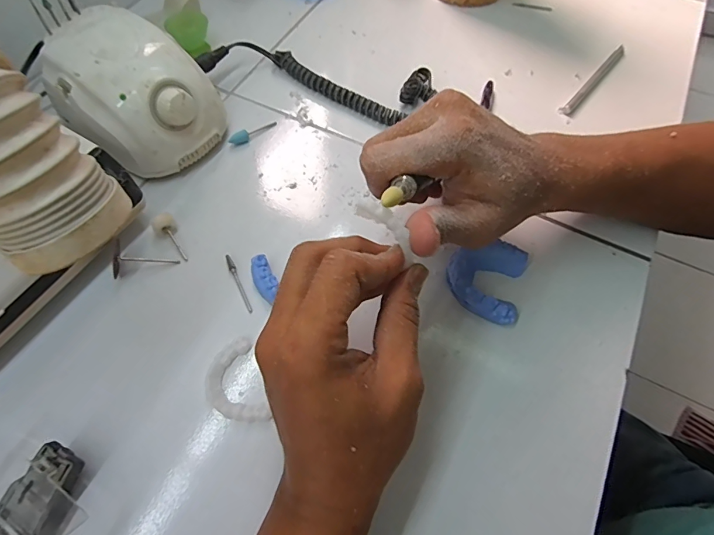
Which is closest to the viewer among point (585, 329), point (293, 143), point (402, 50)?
point (585, 329)

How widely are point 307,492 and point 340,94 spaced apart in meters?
0.345

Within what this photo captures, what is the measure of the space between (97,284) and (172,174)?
112 mm

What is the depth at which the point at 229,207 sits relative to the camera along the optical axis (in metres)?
0.345

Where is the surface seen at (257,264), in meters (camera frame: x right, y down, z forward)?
(-0.075, -0.002, 0.306)

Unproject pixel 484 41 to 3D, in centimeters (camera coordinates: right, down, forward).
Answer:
(13.7, -24.8, 47.3)

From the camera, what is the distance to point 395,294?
228 mm

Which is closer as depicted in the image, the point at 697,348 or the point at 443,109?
the point at 443,109

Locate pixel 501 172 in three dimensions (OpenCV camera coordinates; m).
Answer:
(0.081, -0.054, 0.247)

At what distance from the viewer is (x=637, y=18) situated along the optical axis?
19.95 inches

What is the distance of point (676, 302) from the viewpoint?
1210 mm

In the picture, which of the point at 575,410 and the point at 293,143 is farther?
the point at 293,143

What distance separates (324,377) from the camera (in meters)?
0.186

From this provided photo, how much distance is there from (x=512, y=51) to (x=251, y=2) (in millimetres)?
308

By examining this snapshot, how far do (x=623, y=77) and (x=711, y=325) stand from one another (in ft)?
3.405

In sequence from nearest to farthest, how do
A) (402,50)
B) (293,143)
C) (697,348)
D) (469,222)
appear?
(469,222) → (293,143) → (402,50) → (697,348)

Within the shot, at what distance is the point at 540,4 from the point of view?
1.670ft

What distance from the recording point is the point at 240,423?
0.265 meters

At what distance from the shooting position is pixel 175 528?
23.7 centimetres

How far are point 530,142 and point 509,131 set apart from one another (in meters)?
0.020

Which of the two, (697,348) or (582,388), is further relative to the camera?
(697,348)

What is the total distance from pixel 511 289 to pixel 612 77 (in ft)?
0.925

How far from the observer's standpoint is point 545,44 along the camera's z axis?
47.6 centimetres
